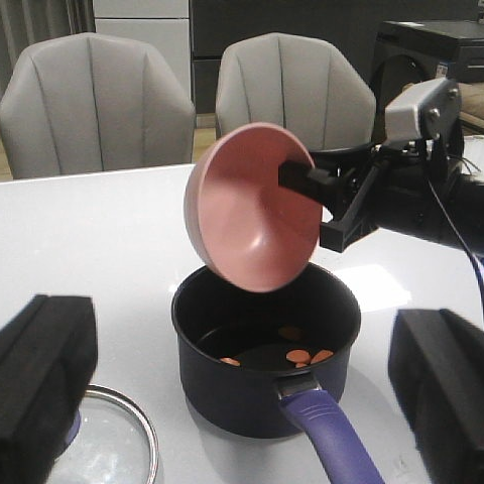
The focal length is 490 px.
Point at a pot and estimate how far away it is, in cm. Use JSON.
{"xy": [264, 397], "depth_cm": 38.8}
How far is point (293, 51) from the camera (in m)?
1.412
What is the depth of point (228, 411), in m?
0.409
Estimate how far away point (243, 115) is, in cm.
133.7
